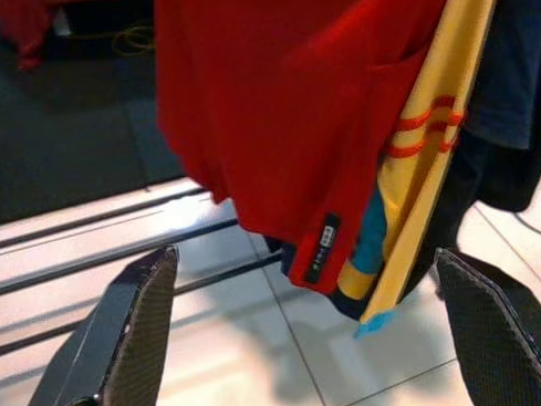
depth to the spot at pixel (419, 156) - 415 mm.
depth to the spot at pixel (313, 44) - 417 mm.
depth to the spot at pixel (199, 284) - 989 mm.
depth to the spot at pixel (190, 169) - 746 mm.
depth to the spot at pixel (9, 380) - 857 mm.
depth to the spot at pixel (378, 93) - 383 mm.
